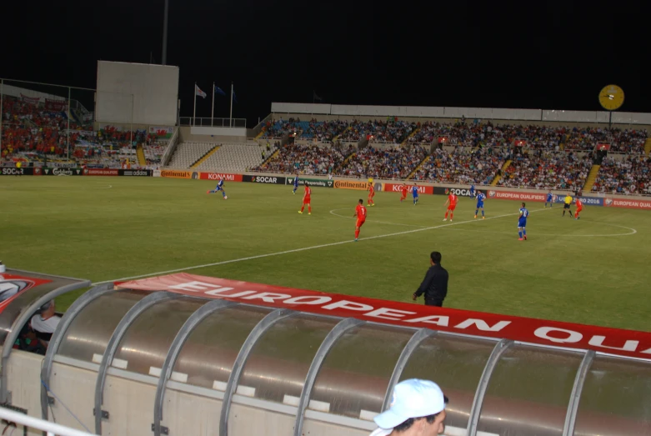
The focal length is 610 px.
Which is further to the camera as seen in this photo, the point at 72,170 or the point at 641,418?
the point at 72,170

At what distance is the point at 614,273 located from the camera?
18938 mm

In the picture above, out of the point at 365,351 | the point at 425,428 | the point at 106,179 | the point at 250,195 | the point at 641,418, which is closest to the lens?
the point at 425,428

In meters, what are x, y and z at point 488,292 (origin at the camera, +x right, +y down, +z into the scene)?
(4.12, 1.88, 15.45)

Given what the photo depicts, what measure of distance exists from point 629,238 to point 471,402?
27.4m

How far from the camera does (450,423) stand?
15.1 ft

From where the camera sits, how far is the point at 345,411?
4.85 m

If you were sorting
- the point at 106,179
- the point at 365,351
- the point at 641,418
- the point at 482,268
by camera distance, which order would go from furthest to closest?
1. the point at 106,179
2. the point at 482,268
3. the point at 365,351
4. the point at 641,418

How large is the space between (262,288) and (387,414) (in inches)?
394

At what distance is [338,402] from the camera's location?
4.87 m

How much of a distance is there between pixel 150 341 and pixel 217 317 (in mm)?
647

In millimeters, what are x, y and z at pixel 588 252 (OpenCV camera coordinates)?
(10155, 1318, 23516)

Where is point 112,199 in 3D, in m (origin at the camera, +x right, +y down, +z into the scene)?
(-12.76, -1.10, 36.47)

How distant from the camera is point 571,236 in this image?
28531 mm

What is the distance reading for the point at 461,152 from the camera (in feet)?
239

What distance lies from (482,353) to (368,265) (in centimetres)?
1355

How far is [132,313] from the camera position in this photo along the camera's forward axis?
583 centimetres

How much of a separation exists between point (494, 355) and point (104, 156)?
2736 inches

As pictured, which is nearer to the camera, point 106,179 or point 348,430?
point 348,430

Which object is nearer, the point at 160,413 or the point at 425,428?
the point at 425,428

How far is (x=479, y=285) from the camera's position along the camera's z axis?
1630 centimetres

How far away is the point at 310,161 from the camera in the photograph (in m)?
74.9

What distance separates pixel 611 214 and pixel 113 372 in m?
43.4
